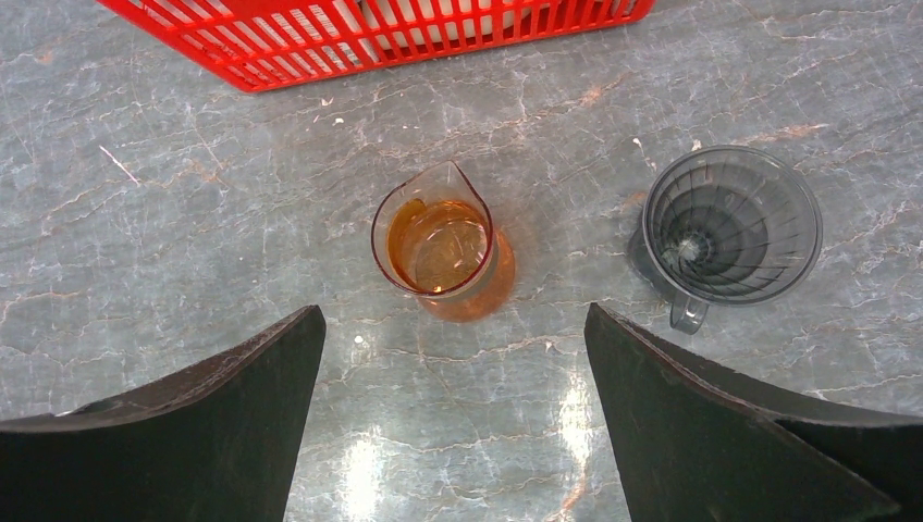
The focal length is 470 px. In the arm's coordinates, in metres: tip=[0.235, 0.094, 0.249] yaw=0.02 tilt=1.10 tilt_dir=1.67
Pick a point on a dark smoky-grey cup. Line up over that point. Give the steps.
Dark smoky-grey cup: pixel (729, 223)
Where the gripper would land: (503, 342)
Error right in the image ≈ 0.169 m
Error up in the image ≈ 0.082 m
Image right, in the arm's axes = (cos(yaw), sin(yaw)) = (cos(0.02), sin(0.02)) = (1.000, 0.020)
Image up, in the arm's axes = (-sin(yaw), cos(yaw)) = (-0.020, 1.000)
Move = error right × image right + error up × image up = 0.169 × (1.000, 0.020) + 0.082 × (-0.020, 1.000) = (0.167, 0.085) m
New position = tip + move = (0.235, 0.094) + (0.167, 0.085) = (0.402, 0.179) m
Distance to move = √(0.167² + 0.085²) = 0.187 m
Lined up before moving (within 0.02 m)? 0.187 ≥ 0.02, so no
